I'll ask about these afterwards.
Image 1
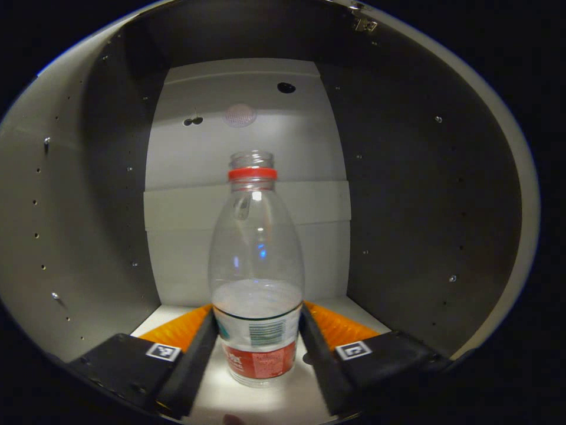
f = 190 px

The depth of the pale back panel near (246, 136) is 0.299 m.
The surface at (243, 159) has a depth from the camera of 0.113 m.
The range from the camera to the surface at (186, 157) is 0.277 m.
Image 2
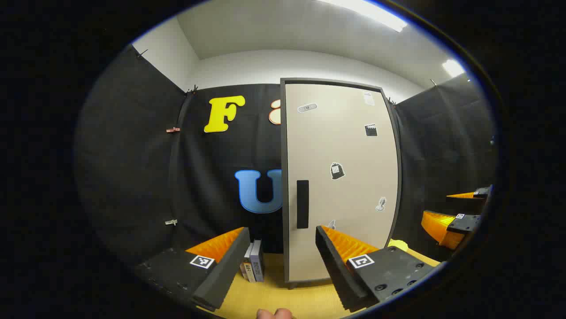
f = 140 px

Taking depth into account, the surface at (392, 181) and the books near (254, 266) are 0.664 m apart.
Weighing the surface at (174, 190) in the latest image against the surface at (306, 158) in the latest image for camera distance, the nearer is the surface at (306, 158) in the latest image.
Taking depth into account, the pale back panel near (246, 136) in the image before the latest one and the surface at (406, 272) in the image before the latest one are 0.332 m apart.
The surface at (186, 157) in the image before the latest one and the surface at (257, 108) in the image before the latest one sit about 0.168 m from each other.
